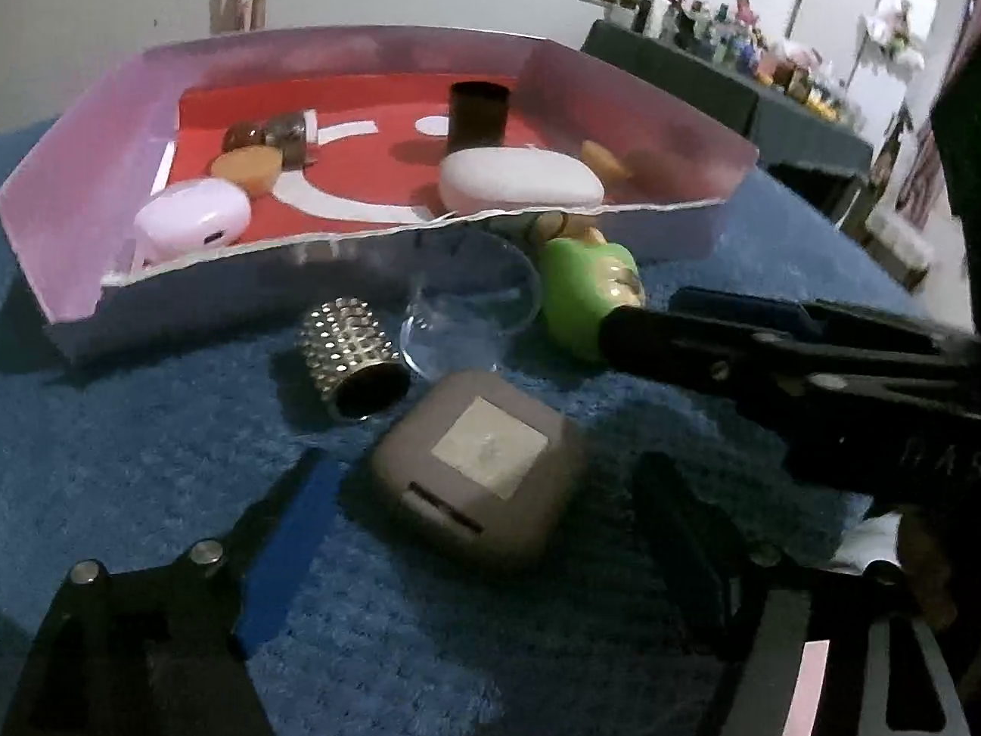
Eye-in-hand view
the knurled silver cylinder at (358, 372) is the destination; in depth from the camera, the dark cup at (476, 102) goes closer
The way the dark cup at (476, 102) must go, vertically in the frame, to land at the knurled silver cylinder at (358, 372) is down.
